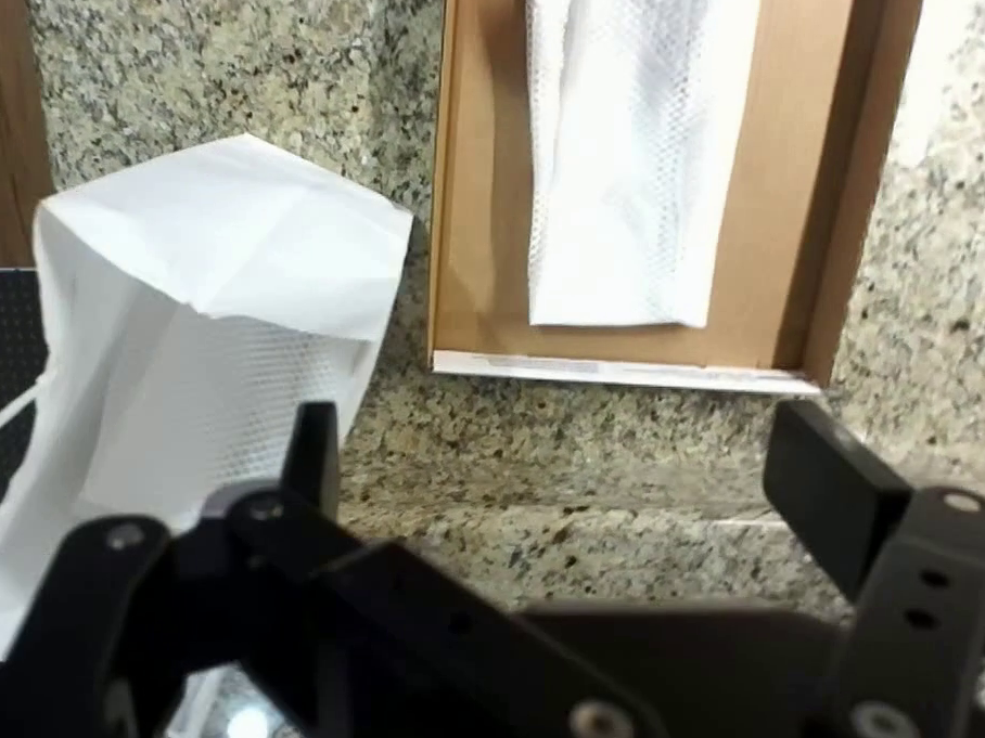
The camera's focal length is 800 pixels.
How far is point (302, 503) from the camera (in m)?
0.119
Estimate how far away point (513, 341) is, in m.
0.652
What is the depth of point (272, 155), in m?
0.558
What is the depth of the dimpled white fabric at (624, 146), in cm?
57.5
